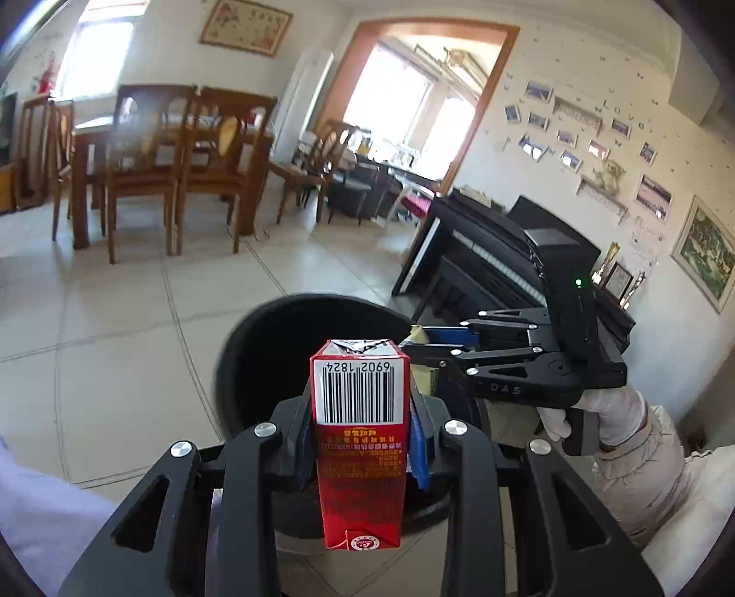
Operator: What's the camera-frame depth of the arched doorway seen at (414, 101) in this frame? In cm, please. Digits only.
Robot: 349.7
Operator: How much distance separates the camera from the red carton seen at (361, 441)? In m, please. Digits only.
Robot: 0.090
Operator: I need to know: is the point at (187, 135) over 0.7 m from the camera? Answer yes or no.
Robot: Yes.
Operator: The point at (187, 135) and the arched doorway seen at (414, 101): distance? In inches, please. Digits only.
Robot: 149.1
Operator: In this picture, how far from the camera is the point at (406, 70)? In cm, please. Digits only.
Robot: 302.1
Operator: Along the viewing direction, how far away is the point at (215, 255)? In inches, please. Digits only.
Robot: 60.3
